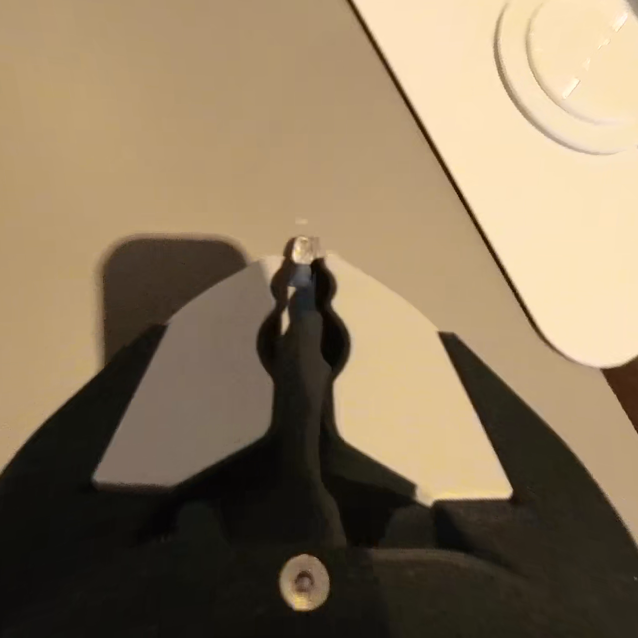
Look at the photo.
- Not the pixel distance, the real one: how far is the grey table near (15, 54) from the small shiny silver nut near (302, 249) in centimeters?
- 12.0 cm
- What's the depth to the grey table near (15, 54) in centimeters?
- 13.4 cm
- What distance is the small shiny silver nut near (302, 249) from the camera at in centimeters?
- 13.7 cm
- How much distance separates the camera from the surface at (460, 59) in centimeters?
- 17.0 cm
- What distance separates the surface at (440, 426) from the camera in centimeters?
- 7.4 cm
- Could you estimate how far the surface at (180, 243) is from the camera in centimeters?
- 14.1 cm
- Depth estimate for the surface at (203, 144), please. I need it in centimeters.
- 14.6 cm
